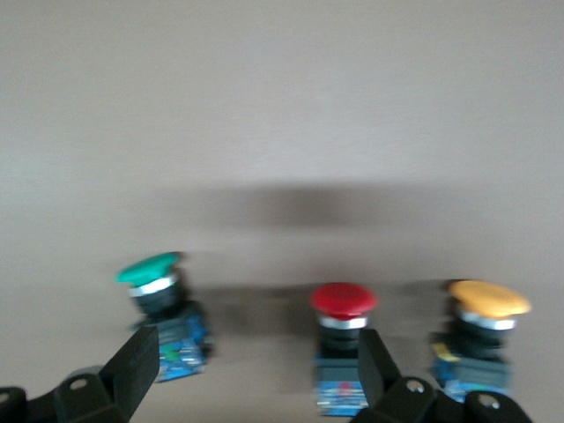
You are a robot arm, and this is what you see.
- How far away along the pointing direction is the green cap at [153, 268] from the gripper fingertips, in cm?
- Approximately 5.7 cm
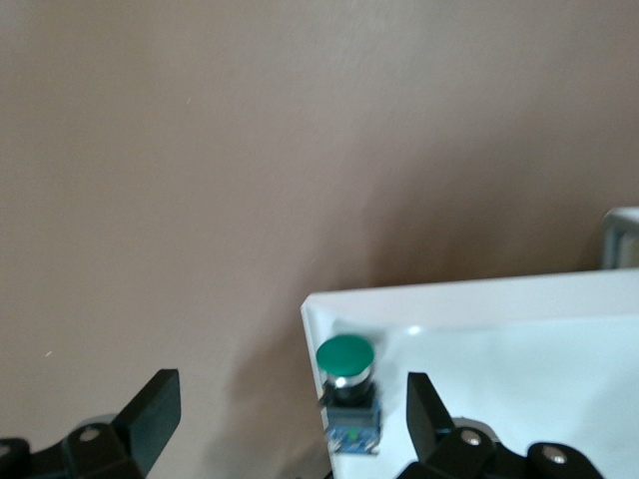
- How far away along the pointing direction is the green-capped button at [344, 354] from the gripper fingertips, in cm?
- Approximately 8.2 cm
